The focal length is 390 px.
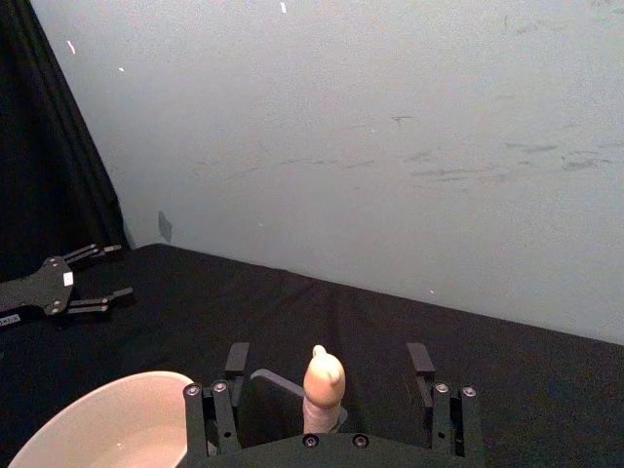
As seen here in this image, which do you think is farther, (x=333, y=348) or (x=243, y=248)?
(x=243, y=248)

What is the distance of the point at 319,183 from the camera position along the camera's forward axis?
1.676 feet

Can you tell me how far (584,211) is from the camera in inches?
12.86

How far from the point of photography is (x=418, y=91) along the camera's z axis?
0.378 metres

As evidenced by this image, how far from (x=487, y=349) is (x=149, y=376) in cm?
30.8

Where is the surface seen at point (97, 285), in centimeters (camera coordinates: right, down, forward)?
(-40.6, 9.7, 72.8)

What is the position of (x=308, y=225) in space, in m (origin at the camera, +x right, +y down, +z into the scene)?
(-0.002, -0.013, 0.557)

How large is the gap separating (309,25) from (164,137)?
0.398 meters

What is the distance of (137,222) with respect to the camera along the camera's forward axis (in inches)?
37.12

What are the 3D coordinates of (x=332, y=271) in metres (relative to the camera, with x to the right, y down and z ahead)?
(0.034, 0.054, 0.560)

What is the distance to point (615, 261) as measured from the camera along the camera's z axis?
1.070 feet

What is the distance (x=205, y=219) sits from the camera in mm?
734

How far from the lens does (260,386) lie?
0.208m

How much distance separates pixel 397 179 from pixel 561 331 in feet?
0.742

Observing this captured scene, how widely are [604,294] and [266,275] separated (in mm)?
434

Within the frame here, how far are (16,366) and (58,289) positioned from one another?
0.223 meters

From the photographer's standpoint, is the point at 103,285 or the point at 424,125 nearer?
the point at 424,125

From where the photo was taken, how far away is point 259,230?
2.087 feet

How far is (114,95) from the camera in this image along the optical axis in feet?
2.520

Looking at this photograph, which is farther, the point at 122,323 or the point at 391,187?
the point at 122,323

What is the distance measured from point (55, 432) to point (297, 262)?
378mm

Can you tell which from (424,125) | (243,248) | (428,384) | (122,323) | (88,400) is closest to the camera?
(428,384)

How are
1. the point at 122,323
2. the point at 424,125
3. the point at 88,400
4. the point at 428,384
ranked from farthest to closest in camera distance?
the point at 122,323
the point at 424,125
the point at 88,400
the point at 428,384
